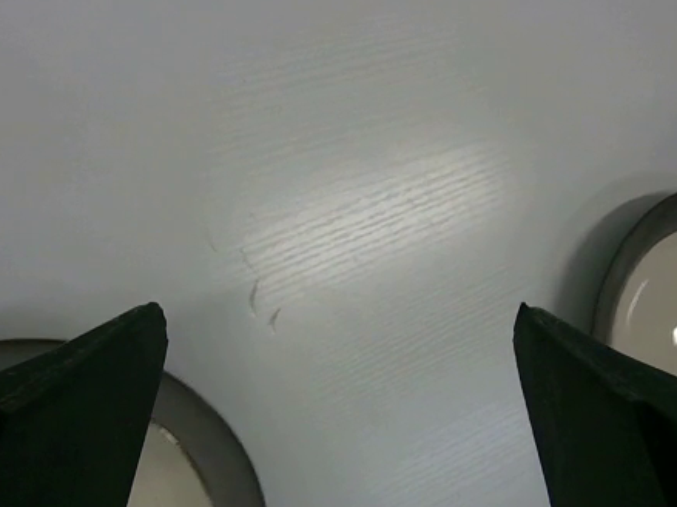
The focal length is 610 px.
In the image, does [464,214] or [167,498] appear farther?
[464,214]

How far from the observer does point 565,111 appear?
0.392 m

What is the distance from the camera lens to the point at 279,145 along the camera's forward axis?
0.334 meters

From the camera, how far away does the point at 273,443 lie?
1.079 feet

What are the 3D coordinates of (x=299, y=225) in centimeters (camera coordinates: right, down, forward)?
(-2.1, -1.6, 33.6)

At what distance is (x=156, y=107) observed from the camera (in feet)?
1.033

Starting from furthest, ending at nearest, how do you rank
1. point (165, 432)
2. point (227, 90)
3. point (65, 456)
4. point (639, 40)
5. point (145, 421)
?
point (639, 40) > point (227, 90) > point (165, 432) > point (145, 421) > point (65, 456)

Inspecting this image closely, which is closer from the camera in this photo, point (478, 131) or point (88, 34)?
point (88, 34)

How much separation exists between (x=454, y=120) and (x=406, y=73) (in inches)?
1.62

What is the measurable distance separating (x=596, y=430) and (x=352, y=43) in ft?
0.967

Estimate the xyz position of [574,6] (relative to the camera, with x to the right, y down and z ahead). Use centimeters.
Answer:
(15.9, -16.7, 39.7)

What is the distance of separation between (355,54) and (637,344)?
0.263 m

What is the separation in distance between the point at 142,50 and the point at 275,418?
0.675 ft

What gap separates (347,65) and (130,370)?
0.851 ft

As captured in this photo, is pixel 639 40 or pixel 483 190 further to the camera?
pixel 639 40

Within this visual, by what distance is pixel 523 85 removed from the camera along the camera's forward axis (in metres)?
0.383

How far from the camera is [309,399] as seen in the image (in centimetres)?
33.5

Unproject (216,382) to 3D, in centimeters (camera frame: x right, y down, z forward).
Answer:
(-6.4, 6.8, 32.1)

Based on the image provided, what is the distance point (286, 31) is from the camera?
0.336m

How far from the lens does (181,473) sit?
310 millimetres

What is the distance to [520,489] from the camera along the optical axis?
1.226ft

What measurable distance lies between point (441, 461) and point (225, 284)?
0.166m

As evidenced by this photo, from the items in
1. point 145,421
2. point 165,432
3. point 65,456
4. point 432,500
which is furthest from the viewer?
point 432,500
